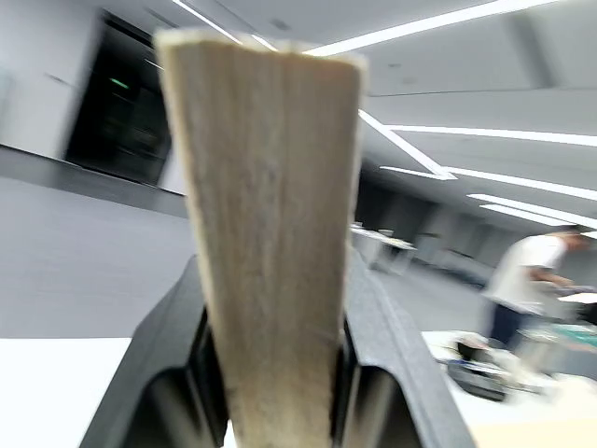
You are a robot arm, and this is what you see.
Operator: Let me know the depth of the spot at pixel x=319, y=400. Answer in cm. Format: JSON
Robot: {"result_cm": 6.4}
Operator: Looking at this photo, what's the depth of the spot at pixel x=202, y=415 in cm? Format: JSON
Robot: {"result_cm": 6.0}
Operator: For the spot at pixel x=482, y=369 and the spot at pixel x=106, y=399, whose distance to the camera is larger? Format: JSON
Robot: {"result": "spot at pixel x=482, y=369"}
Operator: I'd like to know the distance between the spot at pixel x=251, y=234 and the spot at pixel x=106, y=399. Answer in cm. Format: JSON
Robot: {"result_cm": 4.1}
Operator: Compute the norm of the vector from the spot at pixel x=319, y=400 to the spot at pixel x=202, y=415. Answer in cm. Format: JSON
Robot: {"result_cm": 2.5}
